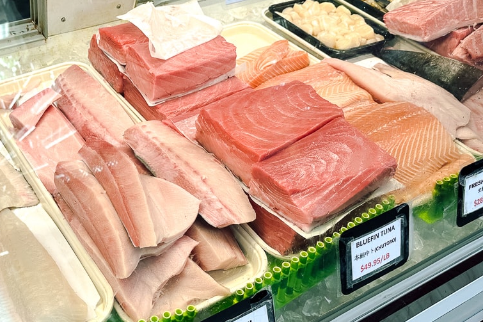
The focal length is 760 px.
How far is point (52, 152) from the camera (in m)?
1.065
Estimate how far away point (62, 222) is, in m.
0.974
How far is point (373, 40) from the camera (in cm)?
133.8
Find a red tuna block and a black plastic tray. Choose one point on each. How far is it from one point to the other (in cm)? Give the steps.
Red tuna block: at (261, 123), depth ≈ 102.9 cm
Black plastic tray: at (320, 45), depth ≈ 132.9 cm
Difference in the image plane ≈ 21.5 cm
Depth difference = 132.9 - 102.9 = 30.0 cm
Distance = √(difference in the image plane² + depth difference²) = √(21.5² + 30.0²) = 36.9 cm
